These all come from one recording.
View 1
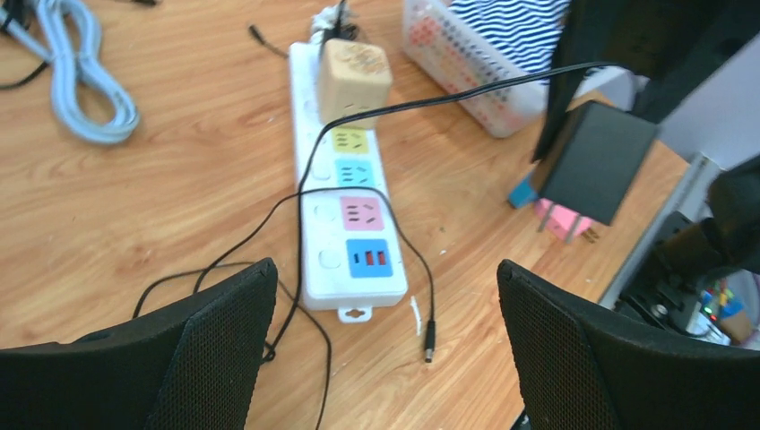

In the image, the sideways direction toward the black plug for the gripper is right.
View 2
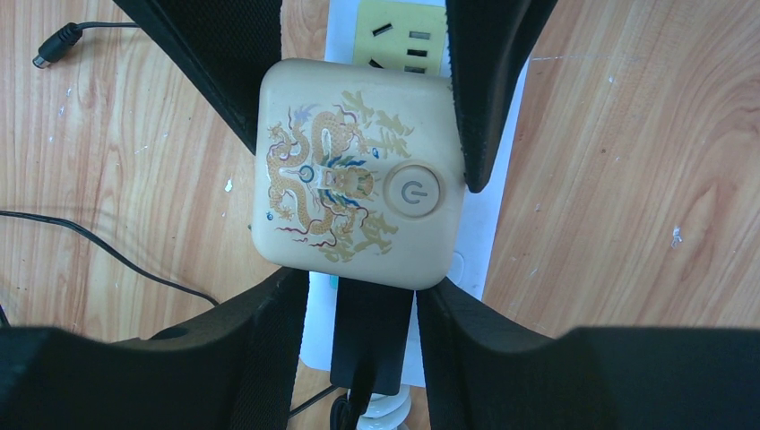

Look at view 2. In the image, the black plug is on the left.
